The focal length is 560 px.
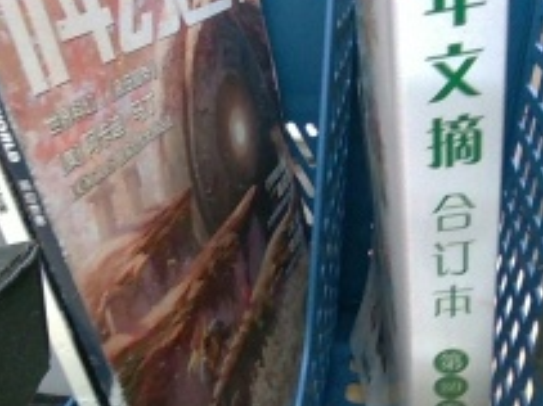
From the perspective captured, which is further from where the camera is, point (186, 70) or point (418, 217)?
point (186, 70)

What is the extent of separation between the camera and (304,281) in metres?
0.321

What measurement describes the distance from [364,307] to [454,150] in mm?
240

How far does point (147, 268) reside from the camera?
168 mm

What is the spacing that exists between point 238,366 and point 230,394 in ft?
0.042

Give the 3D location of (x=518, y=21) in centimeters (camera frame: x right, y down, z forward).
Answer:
(11.4, -8.4, 26.9)

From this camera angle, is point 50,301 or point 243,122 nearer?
point 50,301

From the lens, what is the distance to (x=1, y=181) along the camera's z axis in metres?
0.129

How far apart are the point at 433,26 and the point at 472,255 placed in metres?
0.043

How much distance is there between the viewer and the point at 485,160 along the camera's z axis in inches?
3.85

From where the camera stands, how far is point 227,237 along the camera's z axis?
0.742 ft

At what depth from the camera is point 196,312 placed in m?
0.197

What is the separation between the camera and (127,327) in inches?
6.16

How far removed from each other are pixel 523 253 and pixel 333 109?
105 mm

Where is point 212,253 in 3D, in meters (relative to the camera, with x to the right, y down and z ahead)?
(-0.023, 0.019, 0.212)

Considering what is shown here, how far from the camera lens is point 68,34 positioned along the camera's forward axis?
0.462 ft

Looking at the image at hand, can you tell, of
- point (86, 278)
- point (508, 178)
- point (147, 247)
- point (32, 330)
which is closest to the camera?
point (32, 330)

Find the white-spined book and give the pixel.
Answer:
(449, 240)
